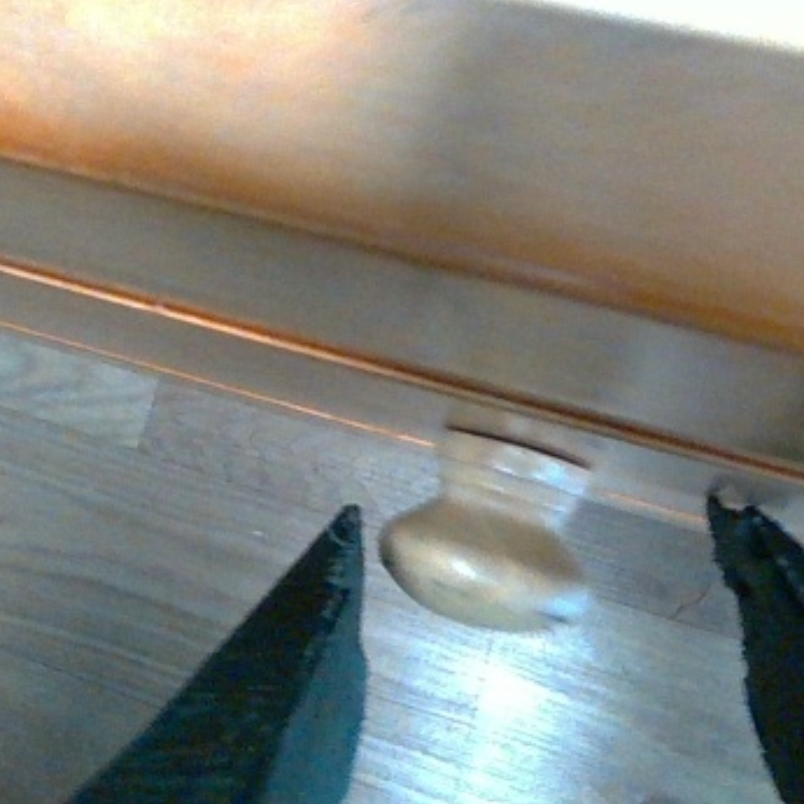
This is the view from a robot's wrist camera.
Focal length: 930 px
the round wooden knob vert. offset from the gripper axis, wrist cam: 0.4 centimeters down
sideways move to the round wooden knob: 0.5 centimeters to the left
